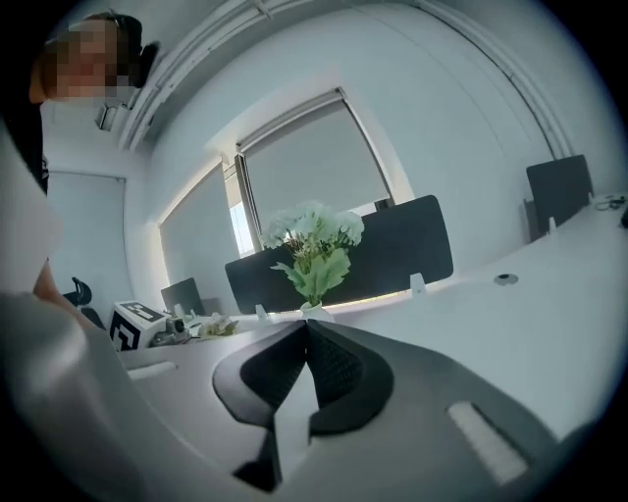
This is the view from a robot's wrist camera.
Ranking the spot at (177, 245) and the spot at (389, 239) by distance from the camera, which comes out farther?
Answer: The spot at (177, 245).
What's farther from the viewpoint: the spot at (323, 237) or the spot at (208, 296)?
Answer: The spot at (208, 296).
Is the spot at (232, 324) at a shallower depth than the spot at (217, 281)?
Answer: Yes.
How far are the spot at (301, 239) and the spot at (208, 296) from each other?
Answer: Approximately 114.4 centimeters.
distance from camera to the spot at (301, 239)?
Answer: Approximately 20.3 centimeters.
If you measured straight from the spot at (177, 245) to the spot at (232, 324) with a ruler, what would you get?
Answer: Approximately 126.4 centimeters.
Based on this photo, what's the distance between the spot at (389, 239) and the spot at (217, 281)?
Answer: Approximately 104.1 centimeters.
